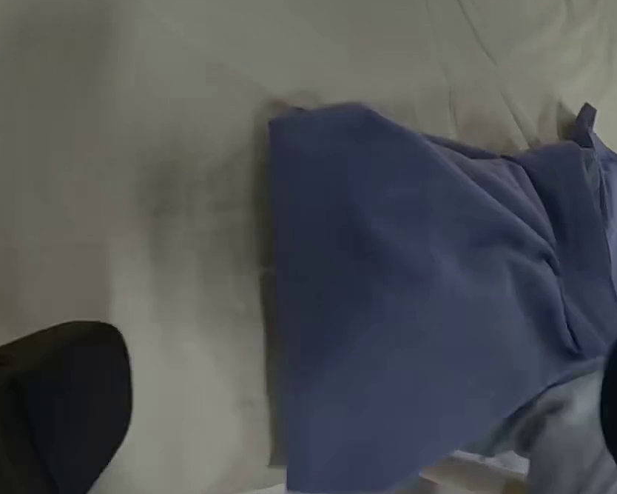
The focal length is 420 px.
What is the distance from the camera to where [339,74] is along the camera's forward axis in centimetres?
18.2

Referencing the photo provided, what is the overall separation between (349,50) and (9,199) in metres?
0.16

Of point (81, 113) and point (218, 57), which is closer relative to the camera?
point (81, 113)

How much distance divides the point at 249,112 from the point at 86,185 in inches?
2.73

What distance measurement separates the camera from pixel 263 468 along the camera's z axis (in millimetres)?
156

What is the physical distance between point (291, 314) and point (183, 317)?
3.9 cm

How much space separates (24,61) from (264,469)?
0.566ft

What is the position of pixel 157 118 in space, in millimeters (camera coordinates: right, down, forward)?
(-56, -44, 143)

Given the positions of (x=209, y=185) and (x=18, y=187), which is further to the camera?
(x=209, y=185)

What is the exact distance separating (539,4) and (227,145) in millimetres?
332

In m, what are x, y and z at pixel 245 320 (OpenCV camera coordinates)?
(-0.023, 0.028, 0.157)

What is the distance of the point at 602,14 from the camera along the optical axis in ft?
1.29

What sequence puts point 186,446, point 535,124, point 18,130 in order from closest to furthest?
1. point 18,130
2. point 186,446
3. point 535,124

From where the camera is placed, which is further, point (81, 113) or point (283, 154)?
point (283, 154)

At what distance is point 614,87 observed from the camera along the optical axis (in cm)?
36.8

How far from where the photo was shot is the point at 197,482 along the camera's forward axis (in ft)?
0.47

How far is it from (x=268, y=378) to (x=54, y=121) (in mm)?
119

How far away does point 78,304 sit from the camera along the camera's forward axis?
0.13 metres

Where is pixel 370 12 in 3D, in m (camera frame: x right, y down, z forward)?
(0.031, -0.122, 0.194)

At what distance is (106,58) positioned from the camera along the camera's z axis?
13.4 centimetres

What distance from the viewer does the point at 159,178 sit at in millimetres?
143

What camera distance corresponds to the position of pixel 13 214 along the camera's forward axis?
0.12 m

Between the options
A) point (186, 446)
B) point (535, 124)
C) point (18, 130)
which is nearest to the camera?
point (18, 130)
